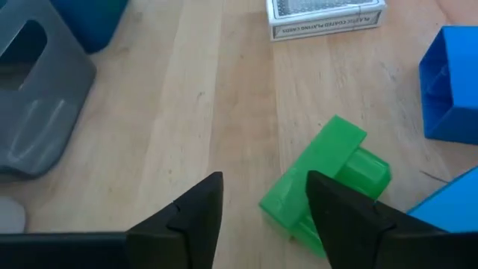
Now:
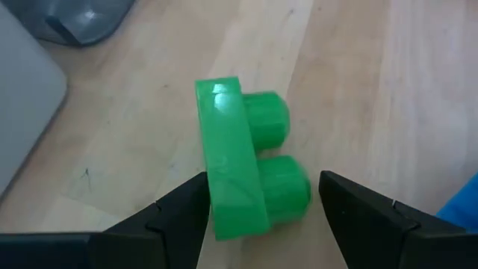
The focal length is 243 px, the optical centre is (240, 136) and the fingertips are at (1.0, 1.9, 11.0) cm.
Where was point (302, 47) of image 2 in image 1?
[213, 120]
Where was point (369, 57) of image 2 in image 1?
[266, 112]
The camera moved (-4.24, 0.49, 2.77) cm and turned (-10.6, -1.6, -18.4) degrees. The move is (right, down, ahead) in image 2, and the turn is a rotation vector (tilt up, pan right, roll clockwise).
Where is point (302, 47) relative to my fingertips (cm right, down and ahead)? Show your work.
Same point in image 1: (213, 120)
Lens distortion: small
Corrected for the turn = (213, 120) rotated by (10.6, 1.6, 18.4) degrees = (233, 68)
Disparity in x = 233 − 302 = -69 px
Pixels from centre = 233 − 240 = -7 px
Depth = (focal length × move right − pixels from centre × move ahead) / disparity = (243 × (-4.24) − (-7) × 2.77) / (-69) = (-1030.32 − (-19.39)) / (-69) = -1010.93 / (-69) = 14.7 cm
Right of the camera = (x − centre x) × depth / focal length = (302 − 240) × 14.7 / 243 = 3.8 cm
Down from the camera = (y − centre y) × depth / focal length = (47 − 136) × 14.7 / 243 = -5.4 cm
Offset = (right, down, depth) − fingertips = (3.8, -5.4, 14.7) − (1.0, 1.9, 11.0) = (2.8, -7.3, 3.7) cm
Between the fingers? no
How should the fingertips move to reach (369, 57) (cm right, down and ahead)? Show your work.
Same point in image 1: (266, 112)
Lens distortion: small
Corrected for the turn = (266, 112) rotated by (10.6, 1.6, 18.4) degrees = (288, 77)
Disparity in x = 288 − 369 = -81 px
Pixels from centre = 288 − 240 = 48 px
Depth = (focal length × move right − pixels from centre × move ahead) / disparity = (243 × (-4.24) − 48 × 2.77) / (-81) = (-1030.32 − 132.96) / (-81) = -1163.28 / (-81) = 14.4 cm
Right of the camera = (x − centre x) × depth / focal length = (369 − 240) × 14.4 / 243 = 7.6 cm
Down from the camera = (y − centre y) × depth / focal length = (57 − 136) × 14.4 / 243 = -4.7 cm
Offset = (right, down, depth) − fingertips = (7.6, -4.7, 14.4) − (1.0, 1.9, 11.0) = (6.6, -6.6, 3.4) cm
Between the fingers? no
